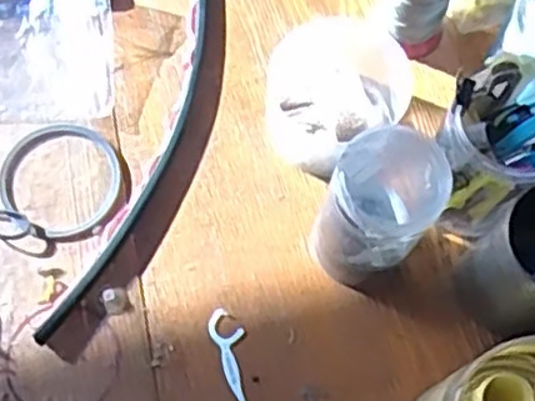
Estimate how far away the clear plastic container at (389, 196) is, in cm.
50.5
